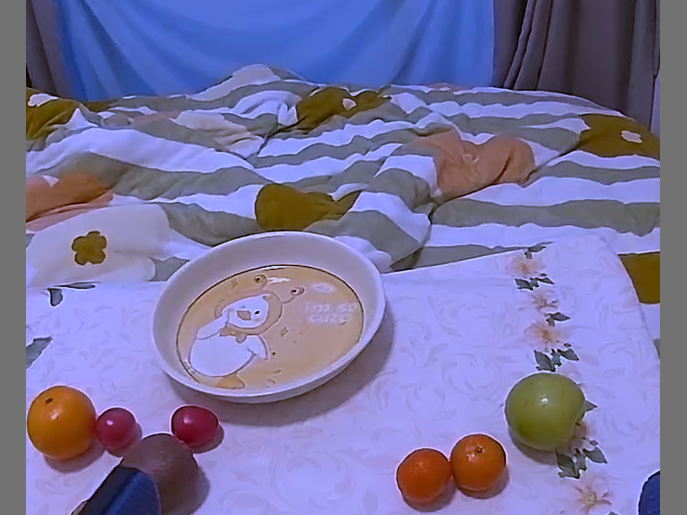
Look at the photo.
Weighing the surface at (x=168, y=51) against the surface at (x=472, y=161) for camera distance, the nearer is the surface at (x=472, y=161).
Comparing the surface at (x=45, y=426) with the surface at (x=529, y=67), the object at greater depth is the surface at (x=529, y=67).
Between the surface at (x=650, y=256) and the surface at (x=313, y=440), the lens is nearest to the surface at (x=313, y=440).
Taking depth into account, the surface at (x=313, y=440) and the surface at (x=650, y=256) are 54.2 cm apart.
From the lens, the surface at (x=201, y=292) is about 51.7 cm away.
